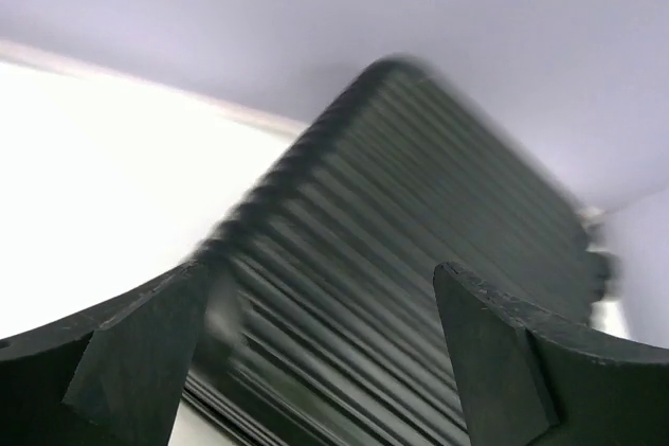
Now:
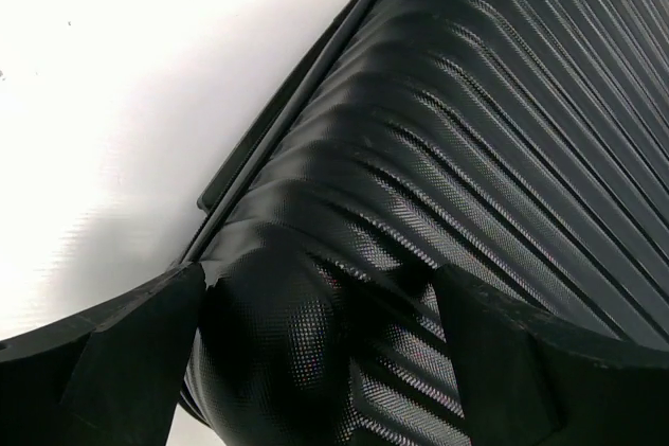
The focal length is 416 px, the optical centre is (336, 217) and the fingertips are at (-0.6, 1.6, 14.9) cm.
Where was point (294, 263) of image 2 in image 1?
[224, 260]
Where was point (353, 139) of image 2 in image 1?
[269, 201]
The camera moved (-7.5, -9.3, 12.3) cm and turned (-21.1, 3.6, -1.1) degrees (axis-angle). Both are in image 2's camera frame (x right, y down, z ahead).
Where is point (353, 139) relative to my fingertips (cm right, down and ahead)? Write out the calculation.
In image 1: (269, 201)
Lens distortion: small
With the camera's turn undone = (269, 201) rotated by (21.1, -3.6, 1.1) degrees = (236, 35)
Shift in x = 236 − 353 = -117 px
Pixels from centre = 236 − 336 = -100 px
Depth = (focal length × move right − pixels from centre × move ahead) / shift = (416 × (-7.5) − (-100) × 12.3) / (-117) = (-3120 − (-1230)) / (-117) = -1890 / (-117) = 16.2 cm
Right of the camera = (x − centre x) × depth / focal length = (353 − 336) × 16.2 / 416 = 0.7 cm
Down from the camera = (y − centre y) × depth / focal length = (139 − 217) × 16.2 / 416 = -3.0 cm
From the fingertips = (right, down, depth) − fingertips = (0.7, -3.0, 16.2) − (-0.6, 1.6, 14.9) = (1.3, -4.6, 1.3) cm
Would closing now pinch that exact spot? no
